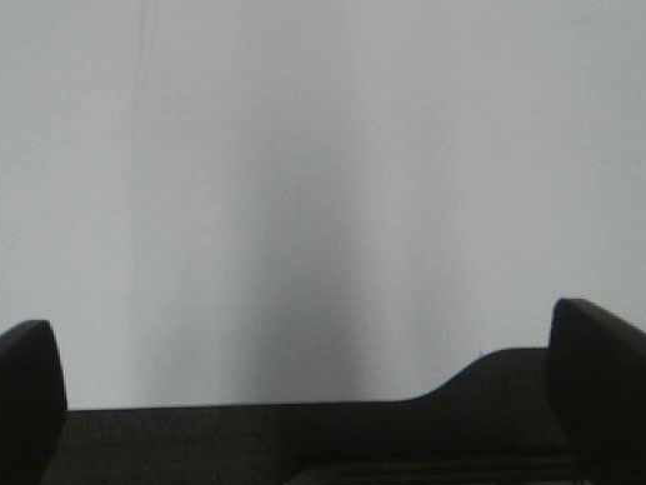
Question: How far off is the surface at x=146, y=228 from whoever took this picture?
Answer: 29.7 centimetres

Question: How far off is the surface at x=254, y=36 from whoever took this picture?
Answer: 31.1 centimetres

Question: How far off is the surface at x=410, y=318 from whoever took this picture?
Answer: 31.2 centimetres

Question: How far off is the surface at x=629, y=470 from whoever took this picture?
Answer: 10.1 centimetres

